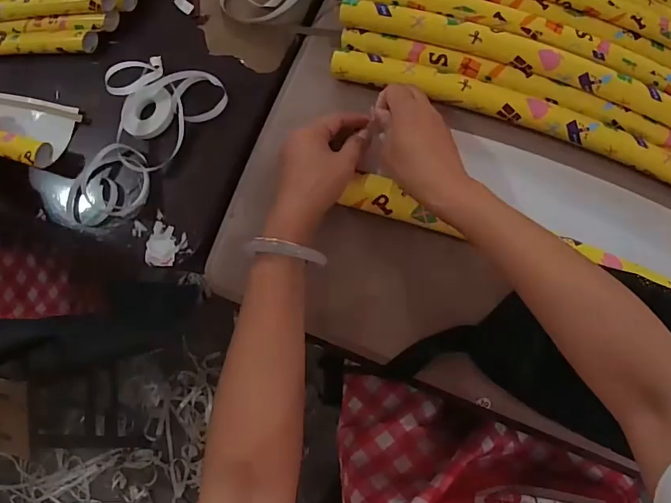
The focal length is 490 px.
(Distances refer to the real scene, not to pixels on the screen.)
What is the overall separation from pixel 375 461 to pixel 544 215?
12.42 inches

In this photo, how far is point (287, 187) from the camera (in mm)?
376

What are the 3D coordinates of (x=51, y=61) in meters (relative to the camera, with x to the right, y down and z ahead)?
(-0.367, -0.269, 0.541)

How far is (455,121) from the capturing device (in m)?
0.452

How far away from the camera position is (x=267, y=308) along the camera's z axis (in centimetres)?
34.0

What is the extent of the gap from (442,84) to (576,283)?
0.750 ft

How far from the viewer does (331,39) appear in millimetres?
485

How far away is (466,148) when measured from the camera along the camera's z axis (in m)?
0.448

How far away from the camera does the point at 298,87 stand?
18.70 inches

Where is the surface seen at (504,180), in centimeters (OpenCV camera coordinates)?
(15.6, -6.9, 43.4)

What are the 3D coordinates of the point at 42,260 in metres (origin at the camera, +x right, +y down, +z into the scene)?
(-0.442, -0.001, 0.651)

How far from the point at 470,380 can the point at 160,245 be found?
321 millimetres

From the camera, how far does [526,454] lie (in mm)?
518

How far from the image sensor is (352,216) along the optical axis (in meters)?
0.452

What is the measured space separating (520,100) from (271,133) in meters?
0.238

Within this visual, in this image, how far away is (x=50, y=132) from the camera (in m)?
0.501
